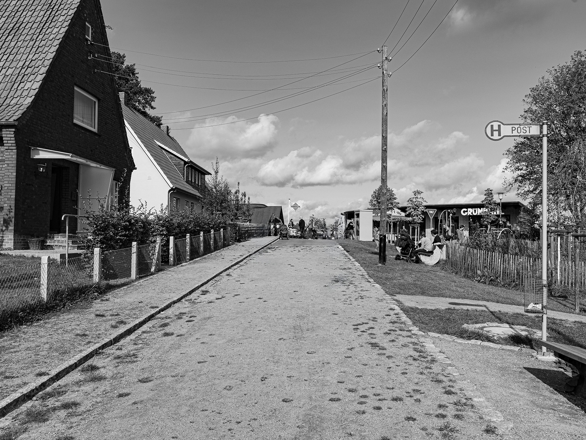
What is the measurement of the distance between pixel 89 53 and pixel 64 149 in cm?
432

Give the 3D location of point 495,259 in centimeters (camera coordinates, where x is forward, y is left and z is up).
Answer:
(1546, -647, -126)

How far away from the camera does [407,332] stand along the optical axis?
739 centimetres

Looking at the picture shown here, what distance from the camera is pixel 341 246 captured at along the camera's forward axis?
26.0 meters

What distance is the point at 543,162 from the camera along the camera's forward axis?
6.55 meters

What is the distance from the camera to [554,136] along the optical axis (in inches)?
1428

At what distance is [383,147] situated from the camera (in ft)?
62.4

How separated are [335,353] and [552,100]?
119ft

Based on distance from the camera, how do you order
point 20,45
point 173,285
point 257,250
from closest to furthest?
point 173,285
point 20,45
point 257,250

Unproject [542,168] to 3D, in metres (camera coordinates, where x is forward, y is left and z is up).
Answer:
(6.44, -3.32, 0.68)

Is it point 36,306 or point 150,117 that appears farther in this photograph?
point 150,117

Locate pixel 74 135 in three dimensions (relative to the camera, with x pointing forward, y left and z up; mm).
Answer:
(16843, 7649, 2952)

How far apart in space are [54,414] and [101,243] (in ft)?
24.5

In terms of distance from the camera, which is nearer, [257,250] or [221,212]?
[257,250]

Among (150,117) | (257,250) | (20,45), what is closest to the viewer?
(20,45)

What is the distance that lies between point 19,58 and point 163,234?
722cm

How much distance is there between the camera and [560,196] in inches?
1269

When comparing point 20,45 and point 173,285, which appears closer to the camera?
point 173,285

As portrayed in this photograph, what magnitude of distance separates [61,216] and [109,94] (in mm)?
6205

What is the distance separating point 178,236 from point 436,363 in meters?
12.4

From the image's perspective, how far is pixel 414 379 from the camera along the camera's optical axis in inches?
205

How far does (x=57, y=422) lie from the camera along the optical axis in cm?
403

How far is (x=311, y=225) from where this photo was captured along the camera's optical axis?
6376 cm
